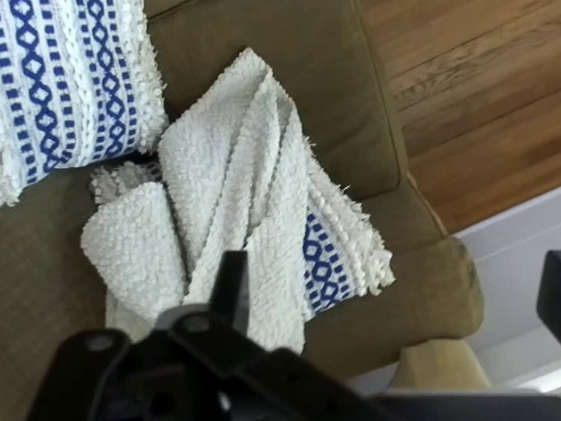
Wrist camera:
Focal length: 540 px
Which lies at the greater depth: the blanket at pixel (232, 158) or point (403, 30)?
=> Point (403, 30).
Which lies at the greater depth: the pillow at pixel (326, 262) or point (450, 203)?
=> Point (450, 203).
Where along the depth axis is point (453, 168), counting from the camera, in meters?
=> 1.774m.
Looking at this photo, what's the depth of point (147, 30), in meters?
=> 1.055m.
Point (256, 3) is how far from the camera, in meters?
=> 1.064m.
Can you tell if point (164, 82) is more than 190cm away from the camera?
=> Nope.
